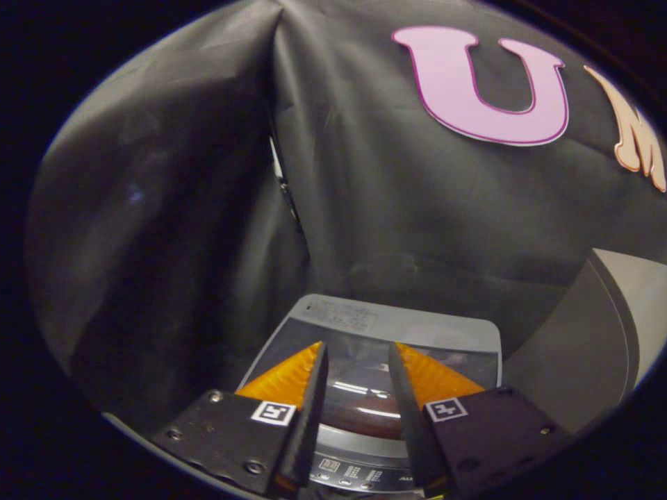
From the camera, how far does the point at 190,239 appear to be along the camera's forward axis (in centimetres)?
24.2

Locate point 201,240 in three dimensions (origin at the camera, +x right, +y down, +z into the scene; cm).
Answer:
(-17.0, -1.5, 25.6)

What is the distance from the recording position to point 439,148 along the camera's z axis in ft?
0.789

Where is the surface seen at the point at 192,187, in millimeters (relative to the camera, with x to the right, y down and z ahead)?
(-171, -86, 224)

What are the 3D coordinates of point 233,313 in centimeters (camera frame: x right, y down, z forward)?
(-15.7, 11.0, 31.8)

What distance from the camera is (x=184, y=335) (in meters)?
0.255

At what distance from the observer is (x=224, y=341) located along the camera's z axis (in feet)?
1.016

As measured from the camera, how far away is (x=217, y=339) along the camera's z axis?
0.301 meters

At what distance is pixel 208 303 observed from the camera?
0.283 m

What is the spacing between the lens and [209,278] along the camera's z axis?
0.278 m

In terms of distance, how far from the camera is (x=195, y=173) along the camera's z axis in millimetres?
221

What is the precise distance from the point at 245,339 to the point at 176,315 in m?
0.128

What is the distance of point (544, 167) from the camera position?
0.574 feet
